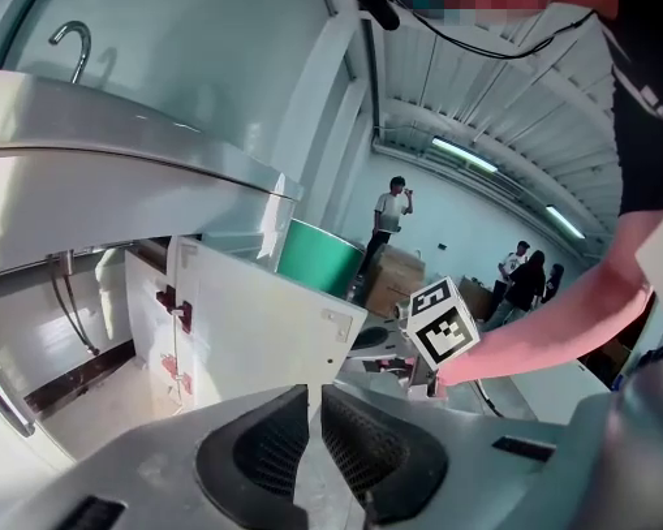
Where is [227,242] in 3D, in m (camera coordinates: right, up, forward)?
(-0.185, 0.043, 0.325)

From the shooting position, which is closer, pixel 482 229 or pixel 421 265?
pixel 421 265

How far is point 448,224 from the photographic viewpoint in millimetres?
3841

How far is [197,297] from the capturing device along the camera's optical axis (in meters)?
0.250

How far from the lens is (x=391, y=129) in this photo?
3.266 meters

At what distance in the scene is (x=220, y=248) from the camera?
31.1cm

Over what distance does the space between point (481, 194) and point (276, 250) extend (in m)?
4.736

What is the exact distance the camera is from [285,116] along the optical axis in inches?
50.08

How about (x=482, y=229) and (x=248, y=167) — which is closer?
(x=248, y=167)

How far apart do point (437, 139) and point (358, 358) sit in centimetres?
364.7

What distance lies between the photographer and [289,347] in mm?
222

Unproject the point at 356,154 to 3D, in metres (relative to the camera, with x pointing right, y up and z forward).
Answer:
(0.403, 1.717, 2.909)

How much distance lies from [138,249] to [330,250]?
0.628 meters

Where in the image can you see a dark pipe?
(73, 307)

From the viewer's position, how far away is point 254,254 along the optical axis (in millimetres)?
433

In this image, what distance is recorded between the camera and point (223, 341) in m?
0.248

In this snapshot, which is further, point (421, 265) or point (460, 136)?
point (460, 136)

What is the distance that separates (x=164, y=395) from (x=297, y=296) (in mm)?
492
